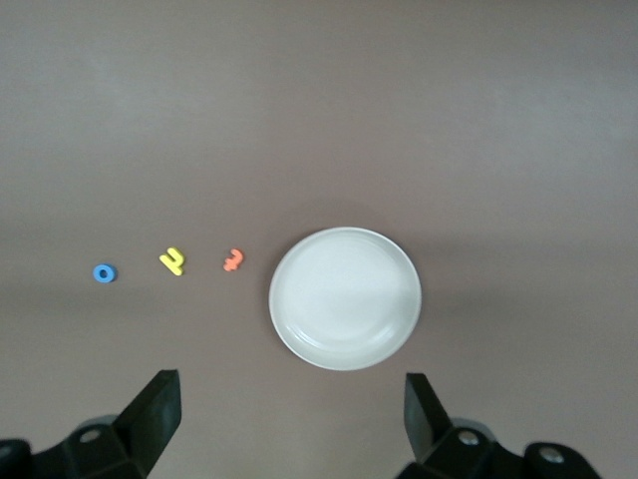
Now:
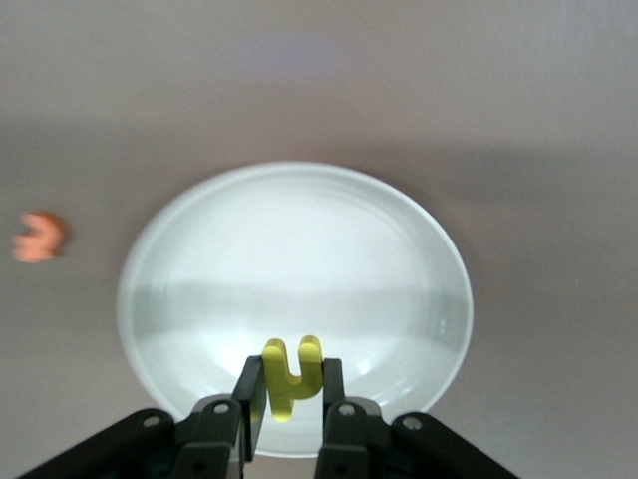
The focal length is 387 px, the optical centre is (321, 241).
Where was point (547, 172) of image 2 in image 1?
[448, 229]
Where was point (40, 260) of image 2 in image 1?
[229, 271]
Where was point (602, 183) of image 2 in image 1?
[472, 233]
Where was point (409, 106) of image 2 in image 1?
[388, 204]
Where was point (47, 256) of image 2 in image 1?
[235, 268]
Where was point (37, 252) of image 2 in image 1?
[232, 266]
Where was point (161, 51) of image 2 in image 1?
[293, 185]
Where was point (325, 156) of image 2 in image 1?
[355, 224]
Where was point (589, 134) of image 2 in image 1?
[462, 213]
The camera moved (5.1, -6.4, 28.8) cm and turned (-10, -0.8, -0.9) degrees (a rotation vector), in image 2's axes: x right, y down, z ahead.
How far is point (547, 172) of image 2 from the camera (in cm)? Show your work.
Same point in image 1: (448, 229)
Lens distortion: small
With the camera's turn undone = (448, 229) rotated by (10, 0.8, 0.9) degrees = (457, 162)
Disparity in x = 457 - 547 = -90 px
Pixels from centre = 457 - 321 = 136 px
Depth = (focal length × move right - pixels from centre × move ahead) / disparity = (387 × 5.1 - 136 × 28.8) / (-90) = (1973.7 - 3916.8) / (-90) = -1943.1 / (-90) = 21.6 cm
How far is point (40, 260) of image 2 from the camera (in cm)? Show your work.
Same point in image 1: (229, 271)
Lens distortion: small
With the camera's turn undone = (229, 271) rotated by (10, 0.8, 0.9) degrees = (235, 202)
Disparity in x = 235 - 40 = 195 px
Pixels from centre = 235 - 321 = -86 px
Depth = (focal length × move right - pixels from centre × move ahead) / disparity = (387 × 5.1 - (-86) × 28.8) / 195 = (1973.7 - (-2476.8)) / 195 = 4450.5 / 195 = 22.8 cm
